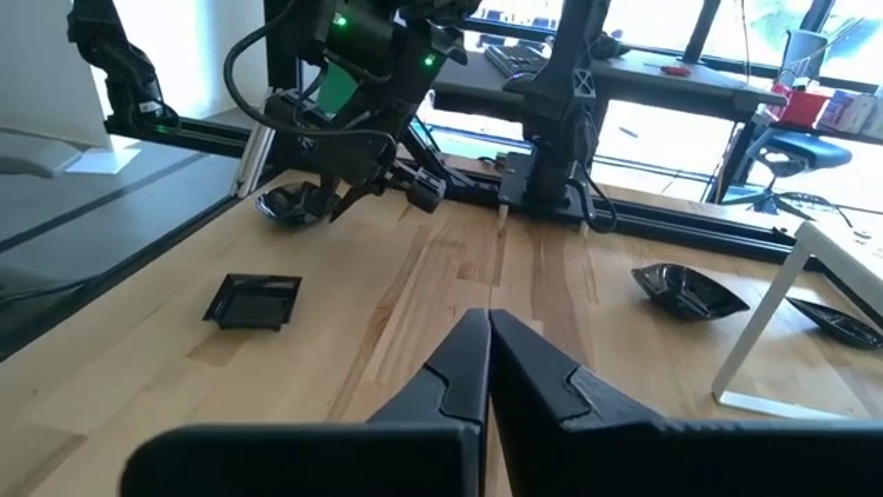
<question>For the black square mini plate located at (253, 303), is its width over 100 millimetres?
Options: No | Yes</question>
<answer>No</answer>
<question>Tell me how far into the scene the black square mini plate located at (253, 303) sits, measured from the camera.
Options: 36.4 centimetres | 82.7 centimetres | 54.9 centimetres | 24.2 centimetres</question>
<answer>36.4 centimetres</answer>
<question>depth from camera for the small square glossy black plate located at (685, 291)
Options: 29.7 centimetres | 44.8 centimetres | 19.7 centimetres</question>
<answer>44.8 centimetres</answer>
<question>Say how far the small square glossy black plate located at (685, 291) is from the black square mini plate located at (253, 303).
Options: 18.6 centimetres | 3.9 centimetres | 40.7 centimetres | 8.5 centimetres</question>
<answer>40.7 centimetres</answer>
